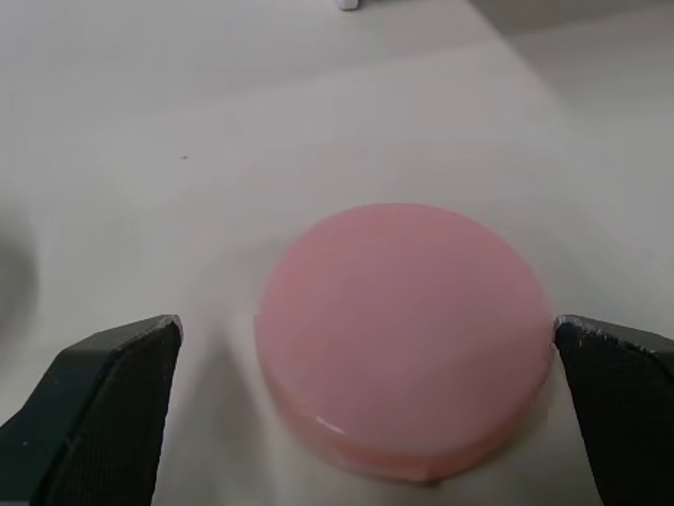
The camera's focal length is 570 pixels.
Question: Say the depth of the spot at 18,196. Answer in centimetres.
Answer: Depth: 13.8 centimetres.

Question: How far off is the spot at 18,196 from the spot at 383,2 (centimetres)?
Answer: It's about 12.9 centimetres.

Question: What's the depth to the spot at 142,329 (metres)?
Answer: It's 0.087 metres away.

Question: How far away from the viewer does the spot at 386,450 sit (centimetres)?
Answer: Roughly 8.8 centimetres.

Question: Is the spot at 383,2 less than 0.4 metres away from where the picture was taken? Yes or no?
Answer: Yes.

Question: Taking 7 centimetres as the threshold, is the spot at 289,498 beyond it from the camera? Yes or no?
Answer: Yes.

